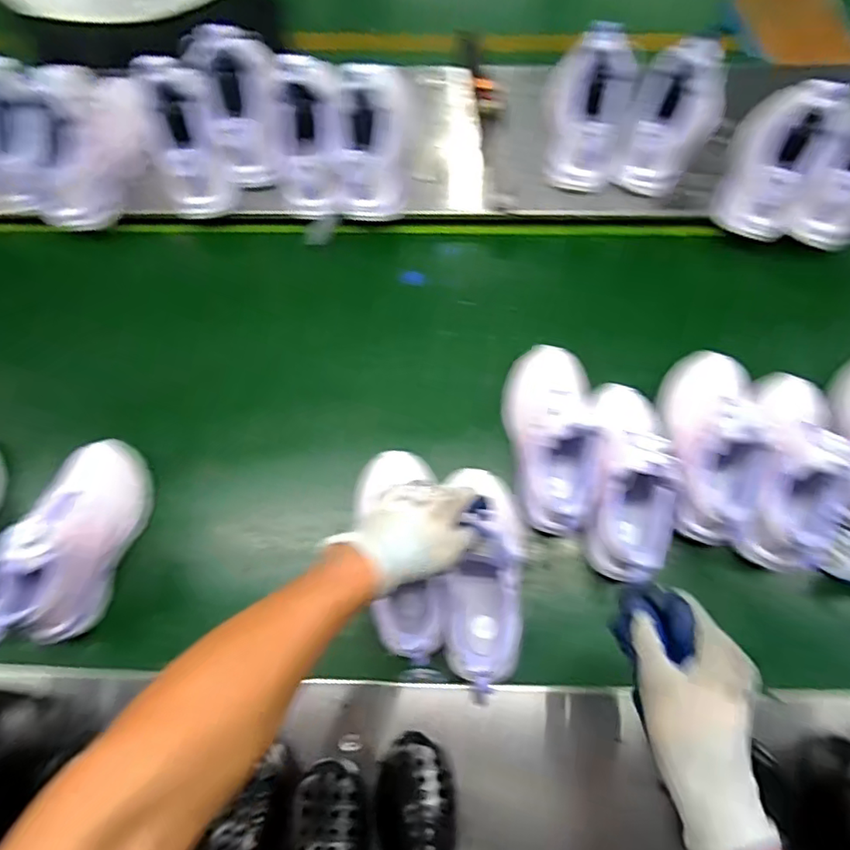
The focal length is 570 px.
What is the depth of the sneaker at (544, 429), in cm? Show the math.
Opposite edges: (535, 346), (570, 536)
Actual size parallel to the image plane: about 20.8 cm
Apparent size = sqrt((570 - 535)^2 + (536 - 346)^2) = 193 px
Depth = focal length * actual size / apparent size = 570 * 20.8 / 193 = 61.4 cm
